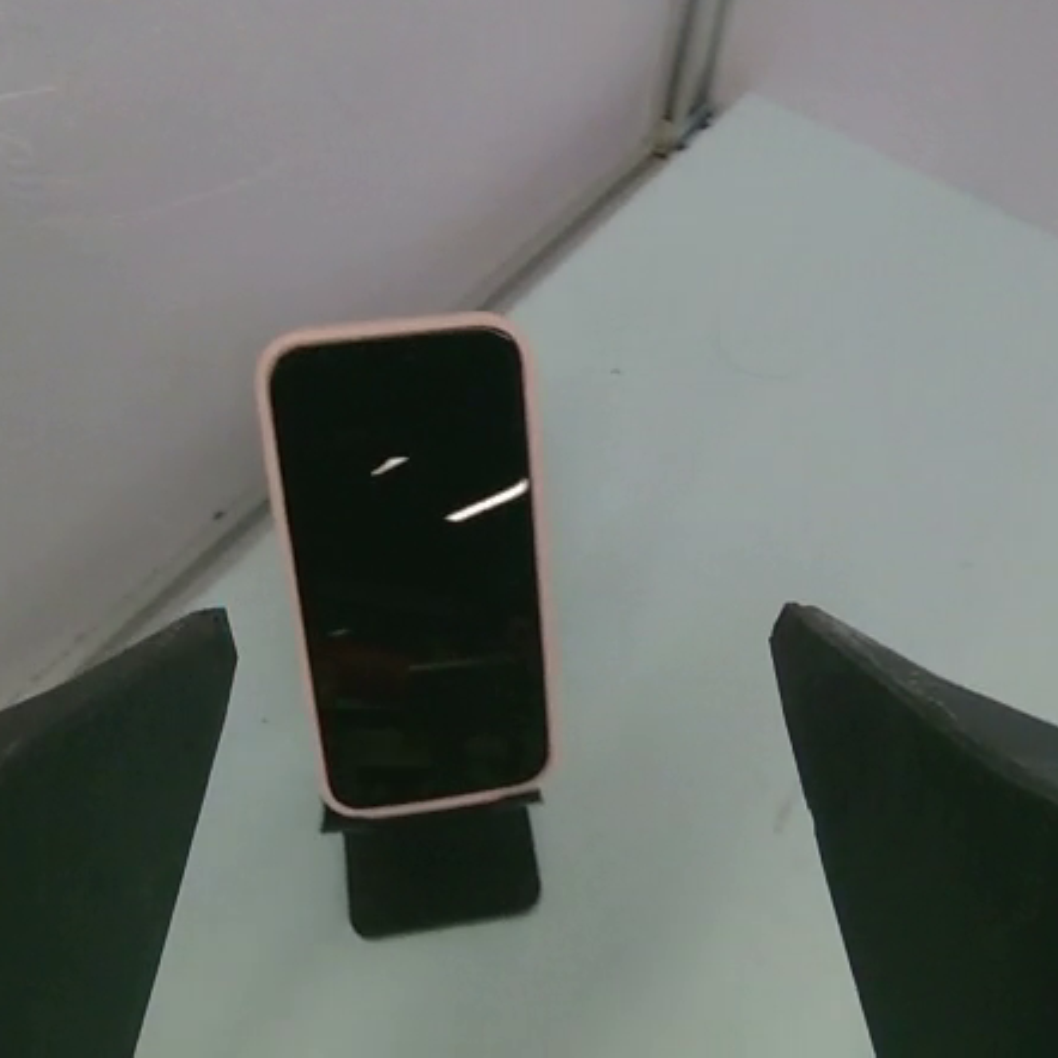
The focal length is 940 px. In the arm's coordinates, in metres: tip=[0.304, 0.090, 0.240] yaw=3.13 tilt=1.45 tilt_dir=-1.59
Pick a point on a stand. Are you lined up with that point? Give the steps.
Stand: at (448, 867)
Spot straight below the gripper: (491, 876)
Gap right in the image ≈ -0.015 m
Gap up in the image ≈ 0.003 m
Image right, in the arm's axes = (cos(yaw), sin(yaw)) = (cos(3.13), sin(3.13)) = (-1.000, 0.012)
Image up, in the arm's axes = (-sin(yaw), cos(yaw)) = (-0.012, -1.000)
Move = gap right · image right + gap up · image up = -0.015 · (-1.000, 0.012) + 0.003 · (-0.012, -1.000) = (0.015, -0.003) m
Goal = tip + move = (0.304, 0.090) + (0.015, -0.003) = (0.319, 0.087) m
Length of the move = √(0.015² + (-0.003)²) = 0.015 m
Lined up (within 0.02 m)? 0.015 < 0.02, so yes
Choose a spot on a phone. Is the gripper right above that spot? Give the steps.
Phone: at (396, 424)
Spot straight below the gripper: (491, 876)
Gap right in the image ≈ -0.027 m
Gap up in the image ≈ 0.087 m
Image right, in the arm's axes = (cos(yaw), sin(yaw)) = (cos(3.13), sin(3.13)) = (-1.000, 0.012)
Image up, in the arm's axes = (-sin(yaw), cos(yaw)) = (-0.012, -1.000)
Move = gap right · image right + gap up · image up = -0.027 · (-1.000, 0.012) + 0.087 · (-0.012, -1.000) = (0.026, -0.087) m
Goal = tip + move = (0.304, 0.090) + (0.026, -0.087) = (0.330, 0.003) m
Length of the move = √(0.026² + (-0.087)²) = 0.091 m
Lined up (within 0.02 m)? 0.091 ≥ 0.02, so no
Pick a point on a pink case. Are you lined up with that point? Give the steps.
Pink case: at (309, 338)
Spot straight below the gripper: (491, 876)
Gap right in the image ≈ -0.049 m
Gap up in the image ≈ 0.099 m
Image right, in the arm's axes = (cos(yaw), sin(yaw)) = (cos(3.13), sin(3.13)) = (-1.000, 0.012)
Image up, in the arm's axes = (-sin(yaw), cos(yaw)) = (-0.012, -1.000)
Move = gap right · image right + gap up · image up = -0.049 · (-1.000, 0.012) + 0.099 · (-0.012, -1.000) = (0.048, -0.100) m
Goal = tip + move = (0.304, 0.090) + (0.048, -0.100) = (0.352, -0.010) m
Length of the move = √(0.048² + (-0.100)²) = 0.111 m
Lined up (within 0.02 m)? 0.111 ≥ 0.02, so no
